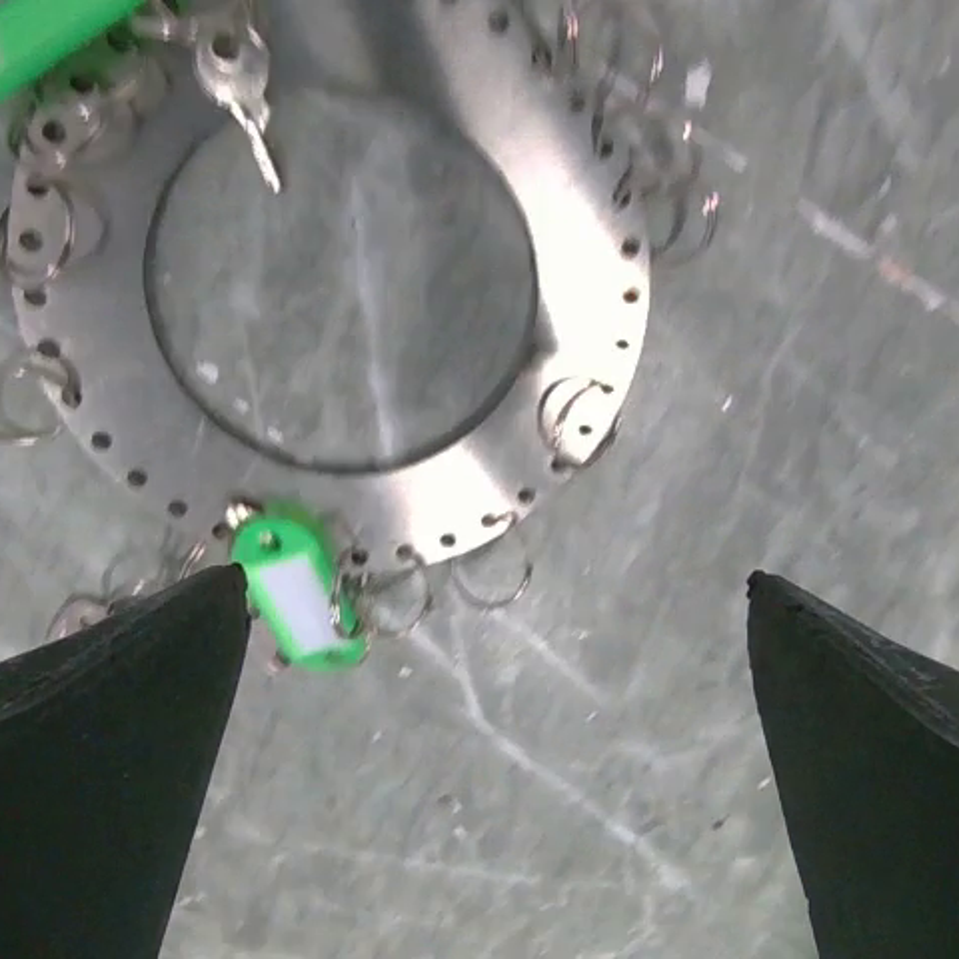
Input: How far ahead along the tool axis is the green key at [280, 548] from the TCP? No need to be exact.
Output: Roughly 4 cm
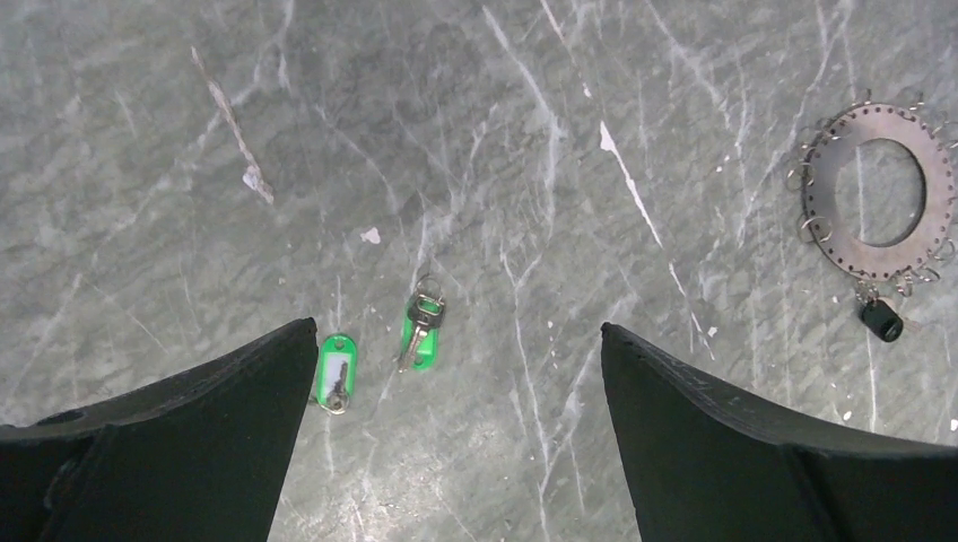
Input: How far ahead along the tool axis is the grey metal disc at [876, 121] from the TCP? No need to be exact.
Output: Roughly 26 cm
